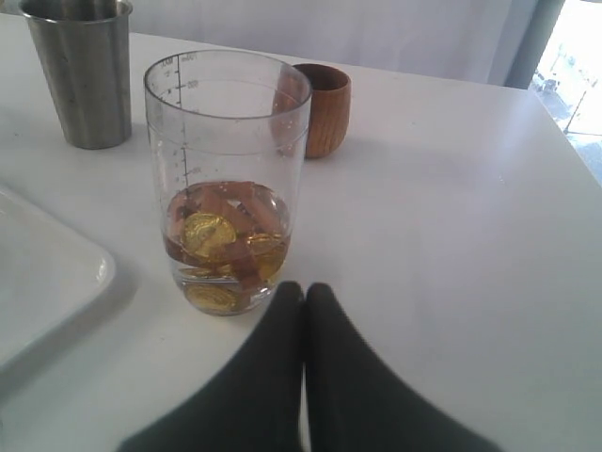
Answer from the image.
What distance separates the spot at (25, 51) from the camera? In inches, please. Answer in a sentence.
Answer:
The spot at (25, 51) appears at a camera distance of 24.5 in.
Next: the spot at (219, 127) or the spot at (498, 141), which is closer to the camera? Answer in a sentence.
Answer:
Of the spot at (219, 127) and the spot at (498, 141), nearest the camera position is the spot at (219, 127).
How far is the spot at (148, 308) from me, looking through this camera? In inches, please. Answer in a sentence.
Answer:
The camera is separated from the spot at (148, 308) by 12.2 in.
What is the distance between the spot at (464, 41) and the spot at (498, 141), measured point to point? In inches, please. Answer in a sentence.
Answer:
The distance of the spot at (464, 41) from the spot at (498, 141) is about 9.7 in.
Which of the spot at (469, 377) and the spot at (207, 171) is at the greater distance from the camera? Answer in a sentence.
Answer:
Between the spot at (207, 171) and the spot at (469, 377), the one that lies farther from the camera is the spot at (469, 377).
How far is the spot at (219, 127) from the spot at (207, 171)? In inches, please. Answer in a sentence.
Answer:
The spot at (219, 127) and the spot at (207, 171) are 1.1 in apart.
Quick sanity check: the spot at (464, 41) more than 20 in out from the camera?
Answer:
yes
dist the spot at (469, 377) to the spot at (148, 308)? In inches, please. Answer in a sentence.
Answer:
Between the spot at (469, 377) and the spot at (148, 308), the distance is 8.4 in.
